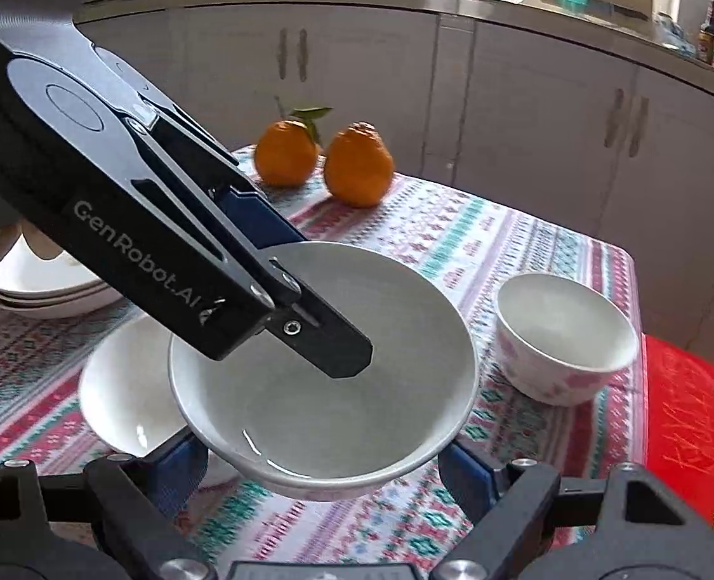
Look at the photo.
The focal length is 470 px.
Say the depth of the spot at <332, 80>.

113.1 cm.

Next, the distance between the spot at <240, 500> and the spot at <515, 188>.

104.3 cm.

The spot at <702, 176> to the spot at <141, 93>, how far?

115.1 cm.

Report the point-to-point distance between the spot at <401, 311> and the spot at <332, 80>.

109.7 cm.

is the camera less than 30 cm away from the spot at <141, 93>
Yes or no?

Yes.

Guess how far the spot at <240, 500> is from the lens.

22.4 cm.

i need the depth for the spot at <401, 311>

18.2 cm.

